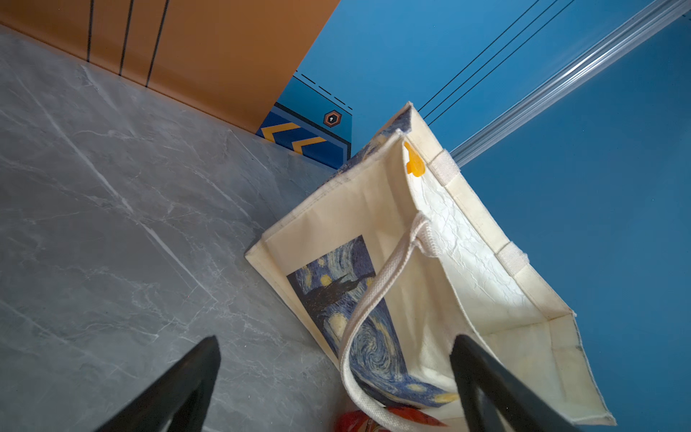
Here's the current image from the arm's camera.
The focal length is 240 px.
(1) I need to line up with the cream shopping bag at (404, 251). How far sideways?
Solution: 0.052 m to the right
(2) Estimate how much forward motion is left before the fingertips come level with the cream shopping bag.
Solution: 0.095 m
